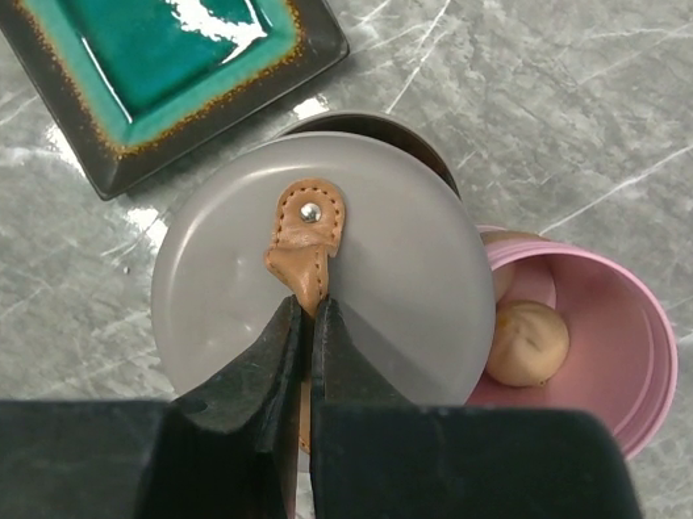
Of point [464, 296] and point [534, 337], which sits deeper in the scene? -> I think point [534, 337].
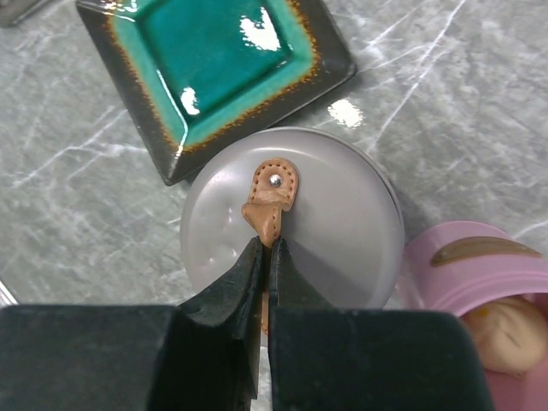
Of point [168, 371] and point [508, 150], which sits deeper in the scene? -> I think point [508, 150].
